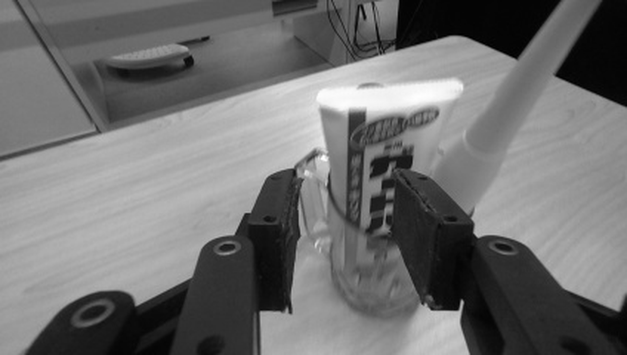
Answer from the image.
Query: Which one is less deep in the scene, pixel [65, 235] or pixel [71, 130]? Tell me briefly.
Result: Pixel [65, 235].
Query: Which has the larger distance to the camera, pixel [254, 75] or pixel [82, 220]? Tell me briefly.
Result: The farther one is pixel [254, 75].
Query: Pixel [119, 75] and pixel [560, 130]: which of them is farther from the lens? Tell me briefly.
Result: Pixel [119, 75] is further away.
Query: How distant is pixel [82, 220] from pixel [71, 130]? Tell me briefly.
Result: ~115.9 centimeters
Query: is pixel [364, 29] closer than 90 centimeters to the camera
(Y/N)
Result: N.
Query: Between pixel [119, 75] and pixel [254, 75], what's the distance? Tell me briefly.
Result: 68.4 centimeters or so.
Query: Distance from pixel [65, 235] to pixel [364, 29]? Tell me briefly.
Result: My estimate is 183.0 centimeters.
